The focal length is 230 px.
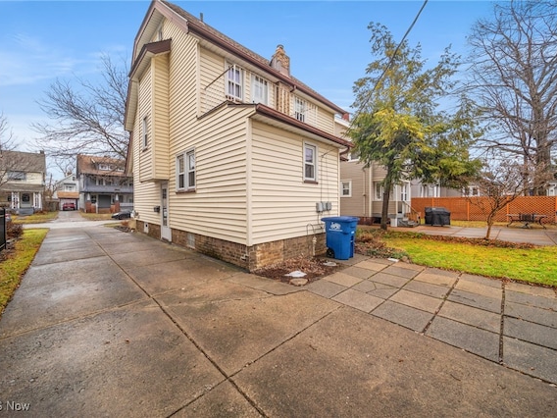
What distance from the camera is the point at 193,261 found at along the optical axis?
22.4 feet

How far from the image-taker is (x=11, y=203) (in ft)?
108

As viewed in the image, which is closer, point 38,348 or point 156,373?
point 156,373

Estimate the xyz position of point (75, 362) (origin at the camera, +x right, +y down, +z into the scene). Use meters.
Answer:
(-2.17, 1.65, 2.63)

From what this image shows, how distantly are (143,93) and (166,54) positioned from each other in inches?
83.4

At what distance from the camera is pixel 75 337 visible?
314 centimetres

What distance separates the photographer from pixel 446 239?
996 cm

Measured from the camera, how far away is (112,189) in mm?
38181

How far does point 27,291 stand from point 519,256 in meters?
12.3

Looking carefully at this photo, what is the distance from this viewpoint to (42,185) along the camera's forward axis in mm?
36896

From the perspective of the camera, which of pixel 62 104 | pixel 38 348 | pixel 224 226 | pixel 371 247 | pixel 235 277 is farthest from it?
pixel 62 104

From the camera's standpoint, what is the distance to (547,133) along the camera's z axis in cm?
1435

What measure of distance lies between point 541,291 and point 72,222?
2831 cm

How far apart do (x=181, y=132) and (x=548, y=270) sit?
1135 cm

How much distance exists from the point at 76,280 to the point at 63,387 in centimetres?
393

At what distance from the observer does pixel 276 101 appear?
390 inches

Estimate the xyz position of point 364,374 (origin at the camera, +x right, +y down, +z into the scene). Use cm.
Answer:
(87, 166, 231)

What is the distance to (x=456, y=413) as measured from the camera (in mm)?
1837

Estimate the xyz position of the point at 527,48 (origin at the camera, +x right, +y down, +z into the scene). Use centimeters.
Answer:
(1363, -876, 1208)

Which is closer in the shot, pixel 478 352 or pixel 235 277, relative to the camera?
pixel 478 352

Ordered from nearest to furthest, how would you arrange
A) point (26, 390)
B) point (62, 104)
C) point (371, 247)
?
point (26, 390), point (371, 247), point (62, 104)

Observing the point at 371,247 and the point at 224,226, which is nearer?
the point at 224,226

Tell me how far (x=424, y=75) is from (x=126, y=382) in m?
13.8
